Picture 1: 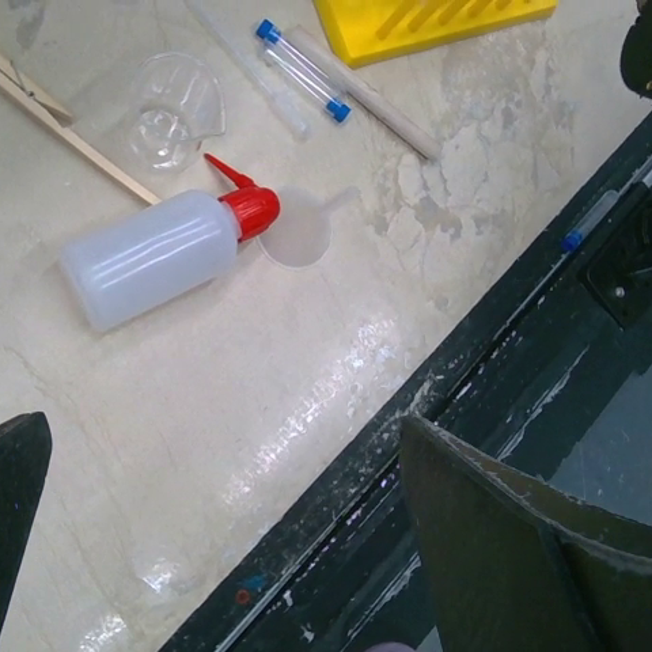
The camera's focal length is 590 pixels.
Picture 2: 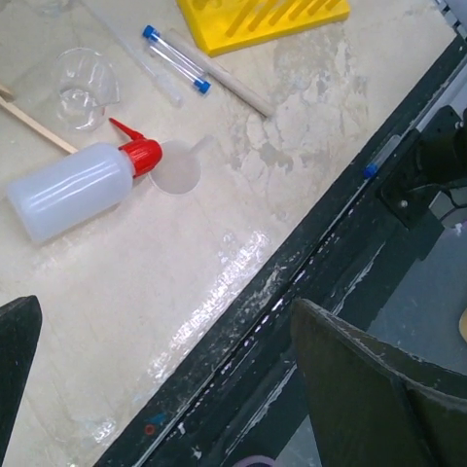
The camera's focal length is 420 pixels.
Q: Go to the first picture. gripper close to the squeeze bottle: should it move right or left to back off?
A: Right
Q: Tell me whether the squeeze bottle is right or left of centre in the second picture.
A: Left
